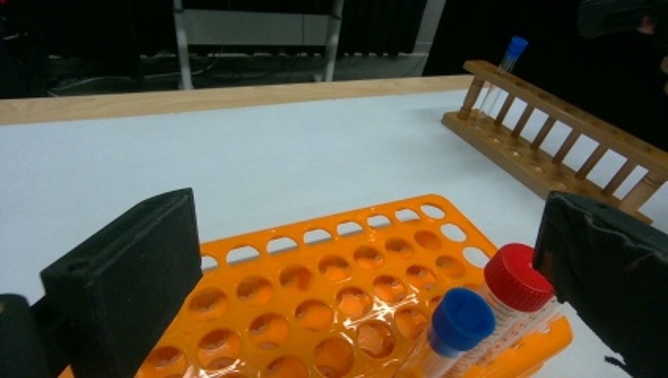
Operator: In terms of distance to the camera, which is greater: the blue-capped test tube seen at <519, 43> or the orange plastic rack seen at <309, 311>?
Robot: blue-capped test tube
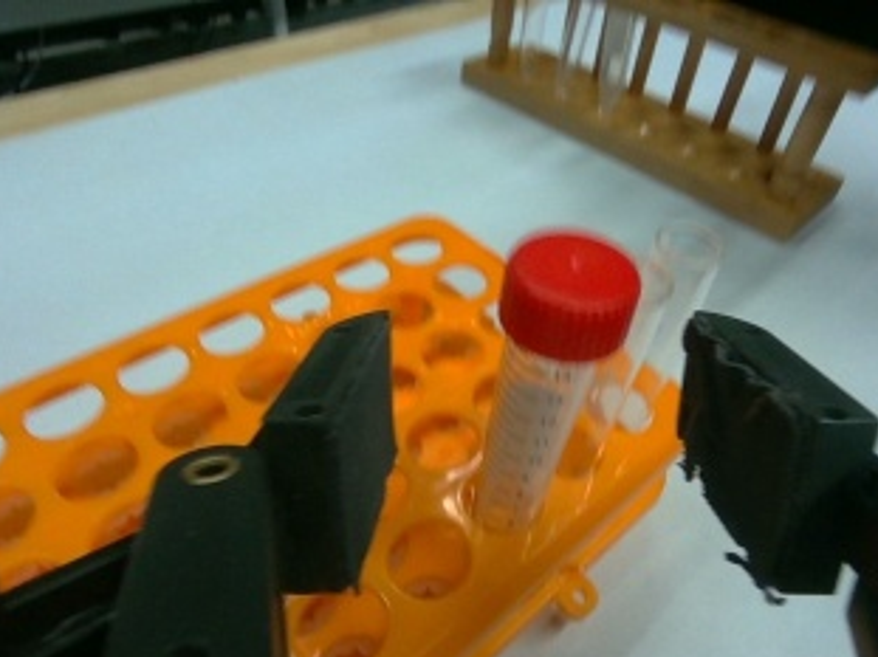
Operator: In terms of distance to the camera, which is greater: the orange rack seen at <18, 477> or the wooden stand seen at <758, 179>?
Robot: wooden stand
